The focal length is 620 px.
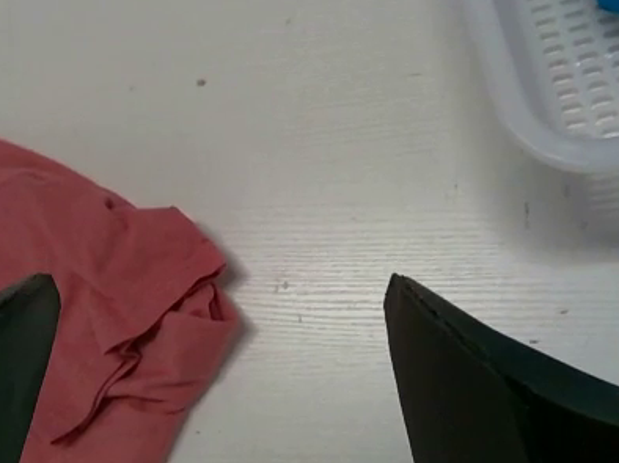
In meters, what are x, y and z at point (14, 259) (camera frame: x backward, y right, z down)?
(-0.405, -0.202, 0.020)

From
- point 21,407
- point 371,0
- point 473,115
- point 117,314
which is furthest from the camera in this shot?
point 371,0

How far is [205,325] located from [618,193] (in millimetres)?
238

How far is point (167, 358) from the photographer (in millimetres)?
350

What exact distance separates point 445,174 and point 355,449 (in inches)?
6.50

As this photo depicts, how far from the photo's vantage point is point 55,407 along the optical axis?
36.7cm

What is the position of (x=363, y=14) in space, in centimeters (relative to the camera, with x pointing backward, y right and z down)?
(-41.1, 3.5, -14.4)

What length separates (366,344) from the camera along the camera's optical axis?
357 mm

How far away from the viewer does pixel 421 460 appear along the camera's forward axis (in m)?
0.126

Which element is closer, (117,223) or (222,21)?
(117,223)

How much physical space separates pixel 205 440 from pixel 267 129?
200mm

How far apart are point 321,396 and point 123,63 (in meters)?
0.279

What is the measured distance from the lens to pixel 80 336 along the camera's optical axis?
1.225 ft

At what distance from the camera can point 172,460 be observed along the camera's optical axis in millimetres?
365

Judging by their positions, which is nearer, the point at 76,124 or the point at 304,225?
the point at 304,225

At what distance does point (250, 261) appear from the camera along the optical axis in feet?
1.265

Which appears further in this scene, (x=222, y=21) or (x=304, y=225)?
(x=222, y=21)

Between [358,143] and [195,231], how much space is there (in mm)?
115

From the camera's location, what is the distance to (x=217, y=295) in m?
0.367

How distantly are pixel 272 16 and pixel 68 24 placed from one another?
17.2cm

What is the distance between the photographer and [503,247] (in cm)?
35.4

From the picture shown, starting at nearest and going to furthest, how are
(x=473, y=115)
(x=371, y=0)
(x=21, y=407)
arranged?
(x=21, y=407) → (x=473, y=115) → (x=371, y=0)

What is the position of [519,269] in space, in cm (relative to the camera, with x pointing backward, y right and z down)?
(-34.9, 11.4, 2.0)
